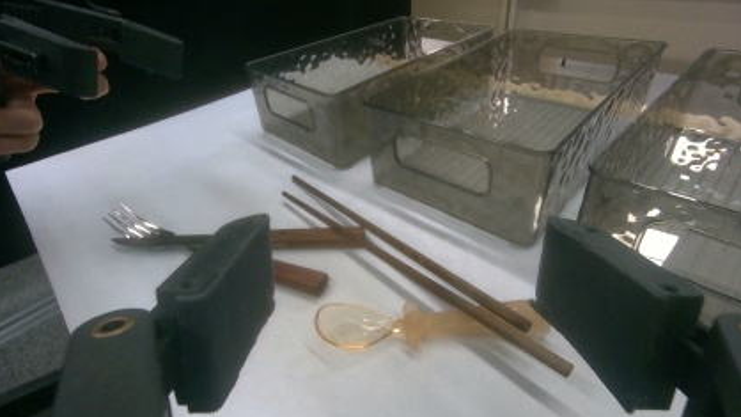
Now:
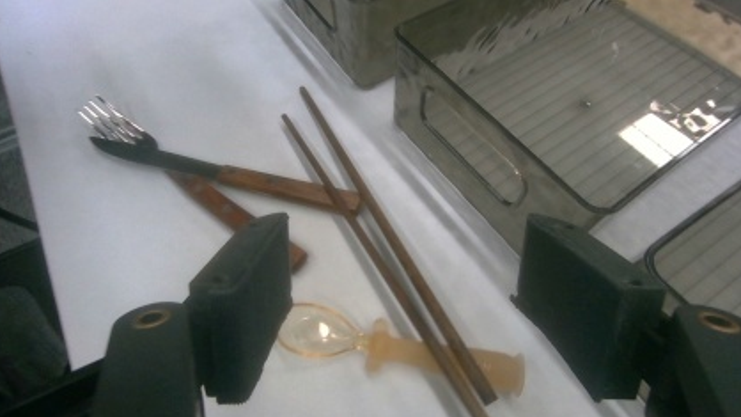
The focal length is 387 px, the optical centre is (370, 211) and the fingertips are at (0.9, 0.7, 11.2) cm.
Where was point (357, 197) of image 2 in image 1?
[360, 229]
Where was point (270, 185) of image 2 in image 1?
[283, 236]
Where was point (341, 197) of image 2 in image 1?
[347, 230]
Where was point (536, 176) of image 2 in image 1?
[495, 155]
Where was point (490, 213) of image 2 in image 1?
[471, 215]
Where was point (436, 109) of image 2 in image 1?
[407, 148]
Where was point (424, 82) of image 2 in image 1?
[394, 130]
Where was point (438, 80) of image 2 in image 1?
[404, 121]
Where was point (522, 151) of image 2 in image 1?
[479, 139]
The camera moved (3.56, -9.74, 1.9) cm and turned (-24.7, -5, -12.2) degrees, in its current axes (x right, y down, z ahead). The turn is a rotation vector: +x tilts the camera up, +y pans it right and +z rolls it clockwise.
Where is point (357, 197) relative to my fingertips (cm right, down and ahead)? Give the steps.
Same point in image 1: (360, 229)
Lens distortion: small
Corrected for the turn = (360, 229) rotated by (24.7, 5, 12.2) degrees = (410, 57)
Shift in y = 57 − 197 = -140 px
Pixels from centre = 57 − 211 = -154 px
Depth = (focal length × move down − pixels from centre × move ahead) / shift = (387 × (-9.74) − (-154) × 1.9) / (-140) = (-3769.38 − (-292.6)) / (-140) = -3476.78 / (-140) = 24.8 cm
Right of the camera = (x − centre x) × depth / focal length = (357 − 370) × 24.8 / 387 = -0.8 cm
Down from the camera = (y − centre y) × depth / focal length = (197 − 211) × 24.8 / 387 = -0.9 cm
From the fingertips = (right, down, depth) − fingertips = (-0.8, -0.9, 24.8) − (0.9, 0.7, 11.2) = (-1.7, -1.6, 13.6) cm
Would the fingertips close on that exact spot? no
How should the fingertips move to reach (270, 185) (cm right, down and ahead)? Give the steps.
Same point in image 1: (283, 236)
Lens distortion: small
Corrected for the turn = (283, 236) rotated by (24.7, 5, 12.2) degrees = (328, 47)
Shift in y = 47 − 185 = -138 px
Pixels from centre = 47 − 211 = -164 px
Depth = (focal length × move down − pixels from centre × move ahead) / shift = (387 × (-9.74) − (-164) × 1.9) / (-138) = (-3769.38 − (-311.6)) / (-138) = -3457.78 / (-138) = 25.1 cm
Right of the camera = (x − centre x) × depth / focal length = (270 − 370) × 25.1 / 387 = -6.5 cm
Down from the camera = (y − centre y) × depth / focal length = (185 − 211) × 25.1 / 387 = -1.7 cm
From the fingertips = (right, down, depth) − fingertips = (-6.5, -1.7, 25.1) − (0.9, 0.7, 11.2) = (-7.4, -2.4, 13.9) cm
Would the fingertips close on that exact spot? no
